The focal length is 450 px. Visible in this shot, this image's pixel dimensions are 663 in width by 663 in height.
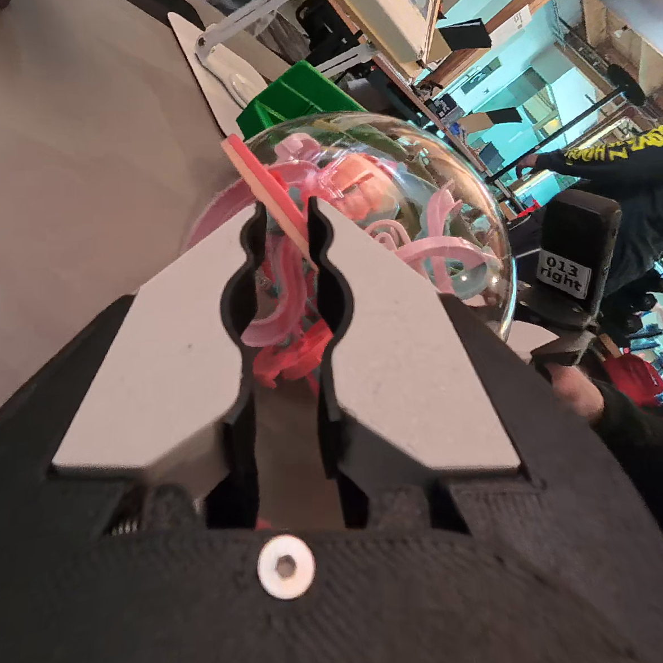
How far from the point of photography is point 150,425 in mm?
70

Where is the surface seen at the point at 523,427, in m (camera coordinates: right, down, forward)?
(0.028, 0.013, 0.075)

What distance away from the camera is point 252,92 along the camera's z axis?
0.495 m

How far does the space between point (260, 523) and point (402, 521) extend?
0.173 meters

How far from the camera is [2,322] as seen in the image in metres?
0.164

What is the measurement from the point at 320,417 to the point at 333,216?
0.191 ft

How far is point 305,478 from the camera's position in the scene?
0.258 metres

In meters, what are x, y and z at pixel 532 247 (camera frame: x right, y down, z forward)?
(0.718, -0.321, 1.684)

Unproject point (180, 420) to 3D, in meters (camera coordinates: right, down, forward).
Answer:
(-0.023, 0.013, 0.070)

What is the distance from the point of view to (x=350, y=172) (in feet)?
0.553

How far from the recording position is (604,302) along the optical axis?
2.009 metres

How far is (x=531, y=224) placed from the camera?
1.719 meters

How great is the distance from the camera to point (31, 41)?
0.248m

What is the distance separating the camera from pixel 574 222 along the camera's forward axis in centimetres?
33.4
